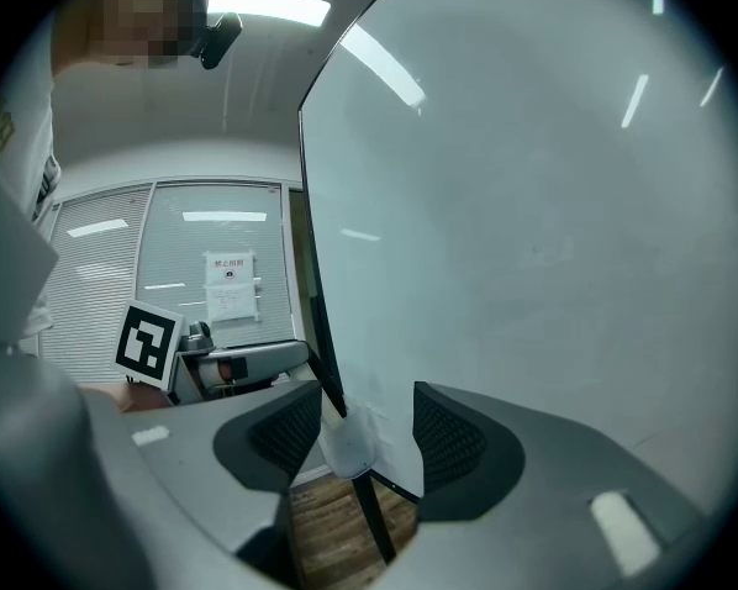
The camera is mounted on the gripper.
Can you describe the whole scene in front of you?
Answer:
I see an indoor room with a large, pale, glossy board filling the right side and my two dark, textured gripper fingers open at the bottom. On the left, part of a person is visible near another device carrying a black-and-white marker. Behind them are glass panels with blinds and paper notices, and there is a wood-look floor below.
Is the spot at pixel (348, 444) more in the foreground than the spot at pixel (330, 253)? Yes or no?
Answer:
Yes
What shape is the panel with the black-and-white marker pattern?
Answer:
Square
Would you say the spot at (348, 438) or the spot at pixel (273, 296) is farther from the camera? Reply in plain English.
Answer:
the spot at pixel (273, 296)
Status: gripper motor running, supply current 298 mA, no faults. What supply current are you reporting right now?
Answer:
My reported supply current is 298 mA.
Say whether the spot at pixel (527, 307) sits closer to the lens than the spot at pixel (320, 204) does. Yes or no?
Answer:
Yes
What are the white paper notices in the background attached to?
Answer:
The glass window panel
